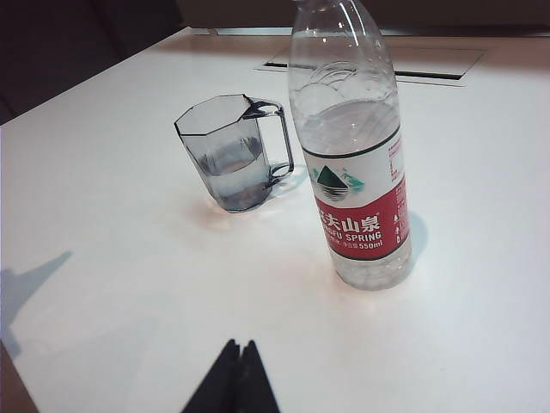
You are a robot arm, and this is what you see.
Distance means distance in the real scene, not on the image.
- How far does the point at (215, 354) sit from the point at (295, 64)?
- 21.8 cm.
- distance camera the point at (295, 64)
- 21.3 cm.
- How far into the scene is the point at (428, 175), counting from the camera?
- 39.0 cm.
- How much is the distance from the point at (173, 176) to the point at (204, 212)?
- 11.0 cm.
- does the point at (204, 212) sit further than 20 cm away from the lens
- Yes.
